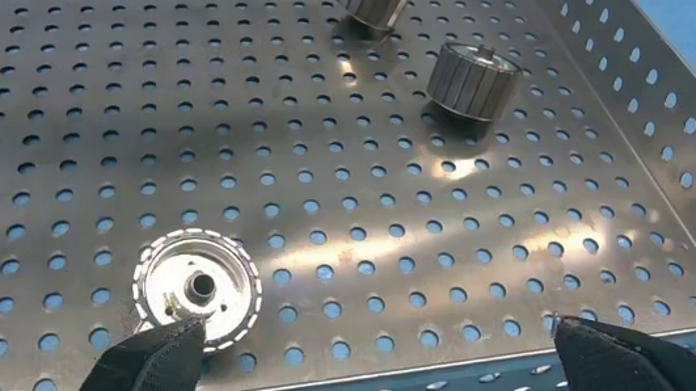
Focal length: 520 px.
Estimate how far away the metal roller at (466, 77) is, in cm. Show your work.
True size ≈ 3.5 cm
Edges: (437, 63), (507, 98)
Size in pixels = √((507 - 437)² + (98 - 63)²) = 78 px
Distance from the camera = focal length · true size / size in pixels = 520 · 3.5 / 78 = 23.3 cm
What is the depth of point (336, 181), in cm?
22.0
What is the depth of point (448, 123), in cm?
24.6
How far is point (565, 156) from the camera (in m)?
0.244
